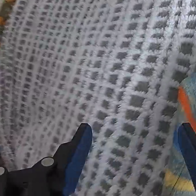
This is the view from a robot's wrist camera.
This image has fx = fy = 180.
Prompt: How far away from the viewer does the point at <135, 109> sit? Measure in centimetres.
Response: 25.5

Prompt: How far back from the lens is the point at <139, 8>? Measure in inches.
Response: 11.9

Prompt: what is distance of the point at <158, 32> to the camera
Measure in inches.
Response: 10.2

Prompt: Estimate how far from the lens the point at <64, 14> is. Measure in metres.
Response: 0.478

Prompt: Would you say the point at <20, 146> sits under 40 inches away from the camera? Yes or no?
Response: Yes.

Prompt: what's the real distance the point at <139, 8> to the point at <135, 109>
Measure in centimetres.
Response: 19.5

